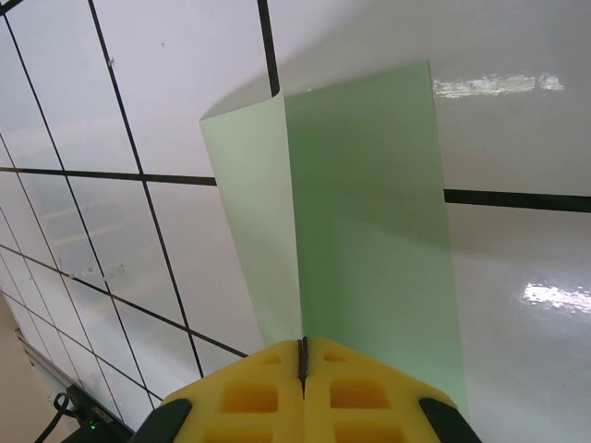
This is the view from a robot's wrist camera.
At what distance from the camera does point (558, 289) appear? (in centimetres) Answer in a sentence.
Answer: The distance between the lens and point (558, 289) is 9.4 centimetres.
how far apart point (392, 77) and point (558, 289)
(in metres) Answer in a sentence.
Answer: In the real scene, point (392, 77) and point (558, 289) are separated by 0.071 metres, point to point.
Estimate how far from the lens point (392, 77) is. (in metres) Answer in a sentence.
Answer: The z-distance from the camera to point (392, 77) is 0.099 metres.
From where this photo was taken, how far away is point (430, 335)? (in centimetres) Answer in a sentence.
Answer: Point (430, 335) has a depth from the camera of 12.4 centimetres.
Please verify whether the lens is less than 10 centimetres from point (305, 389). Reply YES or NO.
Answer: YES.
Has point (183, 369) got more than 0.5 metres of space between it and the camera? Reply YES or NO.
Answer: NO.
